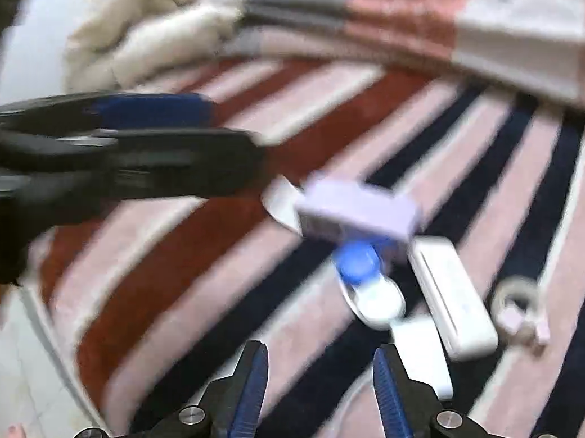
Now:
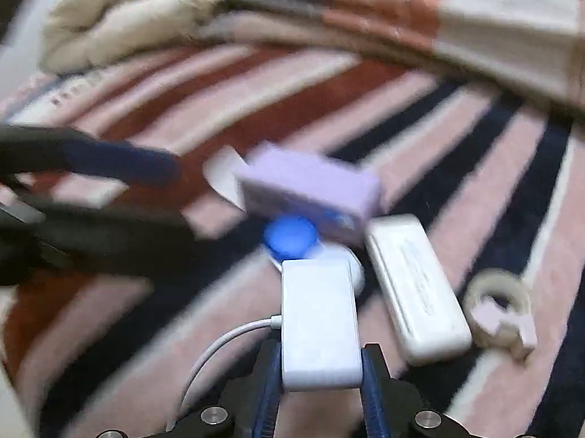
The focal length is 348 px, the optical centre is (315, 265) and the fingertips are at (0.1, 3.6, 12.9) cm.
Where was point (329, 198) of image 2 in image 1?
[377, 223]
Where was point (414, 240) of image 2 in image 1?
[448, 256]
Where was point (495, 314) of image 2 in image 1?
[516, 315]
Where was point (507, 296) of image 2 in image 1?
[526, 299]
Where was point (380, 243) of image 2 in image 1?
[421, 259]
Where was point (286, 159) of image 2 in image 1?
[336, 190]
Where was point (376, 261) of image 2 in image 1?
[419, 274]
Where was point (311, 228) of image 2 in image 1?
[373, 253]
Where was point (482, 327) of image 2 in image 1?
[505, 327]
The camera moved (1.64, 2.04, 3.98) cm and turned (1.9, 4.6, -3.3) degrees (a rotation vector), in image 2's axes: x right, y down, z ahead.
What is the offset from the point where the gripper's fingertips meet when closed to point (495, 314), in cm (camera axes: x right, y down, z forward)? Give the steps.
Match in image 1: (516, 315)
Lens distortion: too large to triangulate
Depth by eye ≈ 15.8 cm
Right of the camera ≈ 9.1 cm
Down from the camera ≈ 2.5 cm
From the fingertips = (right, down, depth) − fingertips = (9.1, 2.5, 15.8) − (0.1, 3.6, 12.9) = (9.0, -1.1, 2.9) cm
Between the fingers? no
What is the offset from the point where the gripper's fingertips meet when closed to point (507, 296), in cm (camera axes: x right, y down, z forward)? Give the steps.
Match in image 1: (526, 299)
Lens distortion: too large to triangulate
Depth by eye ≈ 17.5 cm
Right of the camera ≈ 10.8 cm
Down from the camera ≈ 1.7 cm
From the fingertips = (right, down, depth) − fingertips = (10.8, 1.7, 17.5) − (0.1, 3.6, 12.9) = (10.7, -1.9, 4.6) cm
Between the fingers? no
